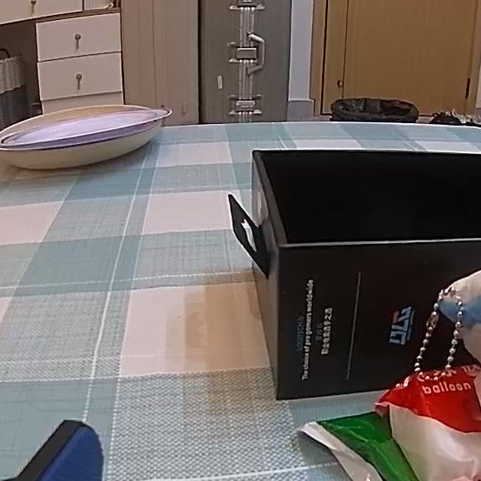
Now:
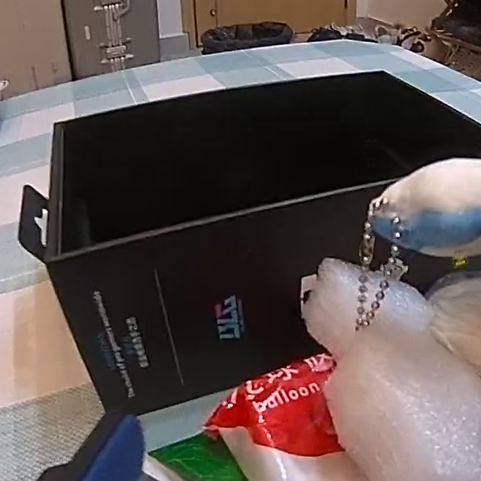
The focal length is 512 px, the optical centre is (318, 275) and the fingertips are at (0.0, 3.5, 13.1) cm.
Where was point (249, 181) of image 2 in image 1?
[411, 226]
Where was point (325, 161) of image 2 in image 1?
[467, 225]
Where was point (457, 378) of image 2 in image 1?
out of view
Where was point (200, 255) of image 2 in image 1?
[394, 268]
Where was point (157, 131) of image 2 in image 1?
[342, 172]
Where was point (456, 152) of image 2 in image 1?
out of view
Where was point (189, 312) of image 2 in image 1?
[370, 315]
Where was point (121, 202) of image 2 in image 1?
[310, 223]
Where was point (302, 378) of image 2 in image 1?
[459, 377]
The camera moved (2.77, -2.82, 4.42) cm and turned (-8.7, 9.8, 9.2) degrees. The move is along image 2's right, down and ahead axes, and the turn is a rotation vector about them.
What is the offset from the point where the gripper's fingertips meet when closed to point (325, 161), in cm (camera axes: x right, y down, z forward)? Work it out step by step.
Same point in image 1: (467, 225)
Lens distortion: too large to triangulate
Estimated depth ≈ 28.5 cm
Right of the camera ≈ 0.4 cm
Down from the camera ≈ -6.5 cm
From the fingertips = (right, down, depth) - fingertips = (0.4, -6.5, 28.5) - (0.0, 3.5, 13.1) = (0.4, -10.0, 15.4) cm
Between the fingers? no
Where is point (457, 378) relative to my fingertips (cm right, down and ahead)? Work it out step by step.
Same point in image 1: out of view, so can't triangulate
Estimated depth ≈ 12.8 cm
Right of the camera ≈ 3.6 cm
Down from the camera ≈ 2.7 cm
From the fingertips = (right, down, depth) - fingertips = (3.6, 2.7, 12.8) - (0.0, 3.5, 13.1) = (3.6, -0.8, -0.3) cm
Between the fingers? maybe
